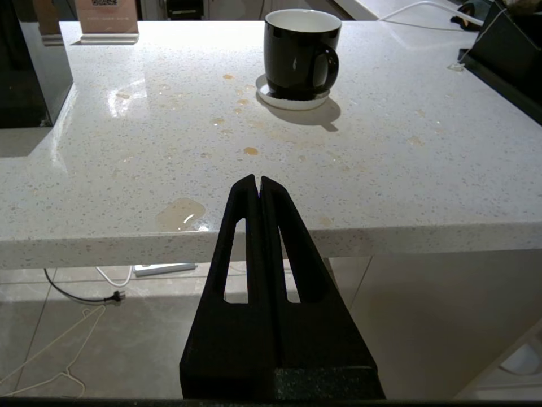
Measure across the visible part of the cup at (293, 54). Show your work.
Physical size ≈ 8.9 cm
Endpoints: (264, 53), (337, 57)
Apparent size = √((337 − 264)² + (57 − 53)²) = 73 px
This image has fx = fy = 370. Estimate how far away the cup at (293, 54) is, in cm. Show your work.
Depth = focal length × physical size ÷ apparent size = 370 × 8.9 ÷ 73 = 45.1 cm
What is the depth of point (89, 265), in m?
0.328
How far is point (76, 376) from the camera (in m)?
1.067
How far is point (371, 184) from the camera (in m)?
0.370
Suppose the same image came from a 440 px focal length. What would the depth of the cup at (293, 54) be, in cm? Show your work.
Depth = focal length × physical size ÷ apparent size = 440 × 8.9 ÷ 73 = 53.6 cm
